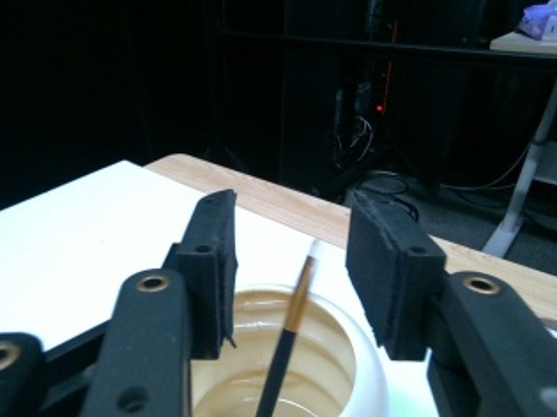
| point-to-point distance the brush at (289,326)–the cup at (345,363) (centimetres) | 3.5 |
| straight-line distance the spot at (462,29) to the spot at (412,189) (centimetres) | 78.2 |
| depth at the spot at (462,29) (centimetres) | 129.9 |
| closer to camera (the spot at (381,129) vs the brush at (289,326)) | brush at (289,326) |
